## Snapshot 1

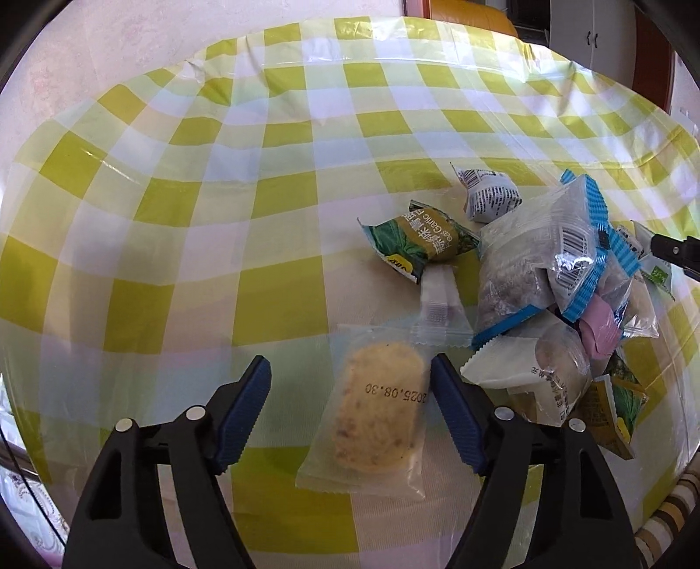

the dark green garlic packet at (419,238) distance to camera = 14.6 cm
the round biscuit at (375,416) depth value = 10.0 cm
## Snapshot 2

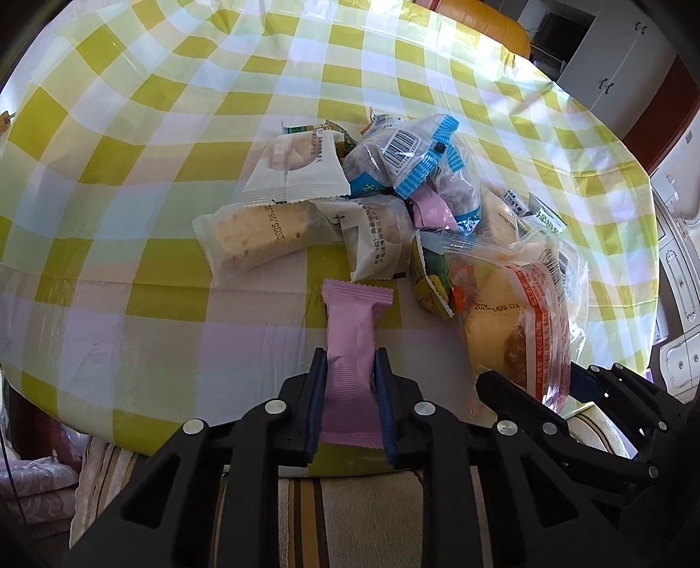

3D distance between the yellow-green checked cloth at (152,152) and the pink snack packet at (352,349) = 24.5 cm
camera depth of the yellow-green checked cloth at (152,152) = 17.4 cm
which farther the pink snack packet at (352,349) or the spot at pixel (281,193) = The spot at pixel (281,193)
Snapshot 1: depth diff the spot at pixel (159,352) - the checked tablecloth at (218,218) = -6.4 cm
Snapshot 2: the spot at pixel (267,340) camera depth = 13.7 cm
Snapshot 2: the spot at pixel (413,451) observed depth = 6.4 cm
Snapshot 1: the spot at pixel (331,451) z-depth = 10.4 cm
